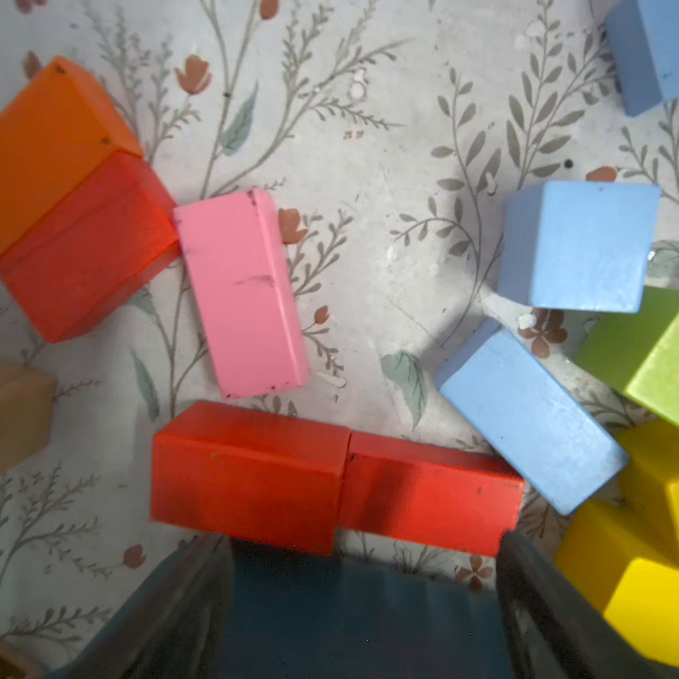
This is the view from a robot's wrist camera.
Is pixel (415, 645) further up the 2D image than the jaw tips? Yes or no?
No.
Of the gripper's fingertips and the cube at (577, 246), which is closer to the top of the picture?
The cube at (577, 246).
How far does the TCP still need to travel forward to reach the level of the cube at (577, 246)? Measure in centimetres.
3.5 cm.
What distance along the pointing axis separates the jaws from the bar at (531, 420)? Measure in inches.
1.2 in.
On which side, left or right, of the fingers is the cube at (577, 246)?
Right.
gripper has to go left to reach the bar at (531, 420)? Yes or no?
No.
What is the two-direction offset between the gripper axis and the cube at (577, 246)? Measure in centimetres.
Right 5.3 cm, then up 6.3 cm.
